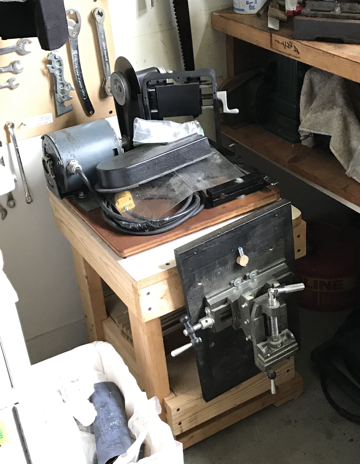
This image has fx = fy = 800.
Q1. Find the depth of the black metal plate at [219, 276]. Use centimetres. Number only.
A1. 178.9

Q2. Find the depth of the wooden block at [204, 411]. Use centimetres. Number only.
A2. 198.2

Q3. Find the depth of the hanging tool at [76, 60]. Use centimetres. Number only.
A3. 204.1

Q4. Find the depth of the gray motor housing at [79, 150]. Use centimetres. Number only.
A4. 190.5

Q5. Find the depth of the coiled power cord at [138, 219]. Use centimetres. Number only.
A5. 182.1

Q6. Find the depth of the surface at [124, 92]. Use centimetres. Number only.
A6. 193.6

